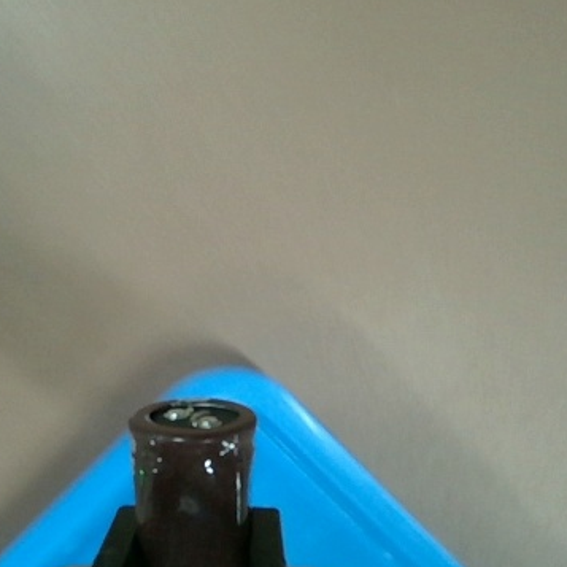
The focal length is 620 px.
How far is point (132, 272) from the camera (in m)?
0.278
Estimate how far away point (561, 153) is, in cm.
28.0
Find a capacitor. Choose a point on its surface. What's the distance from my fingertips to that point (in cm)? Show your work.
Where the fingertips would meet: at (196, 565), depth ≈ 16.4 cm
Capacitor: at (192, 558), depth ≈ 13.5 cm
Ahead = object depth - fingertip depth = 13.5 - 16.4 = -2.9 cm
Right of the fingertips ≈ 0.1 cm
Down from the fingertips ≈ -1.3 cm
Distance = √(ahead² + right² + down²) = √((-2.9)² + 0.1² + (-1.3)²) = 3.2 cm
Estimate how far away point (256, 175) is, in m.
0.274
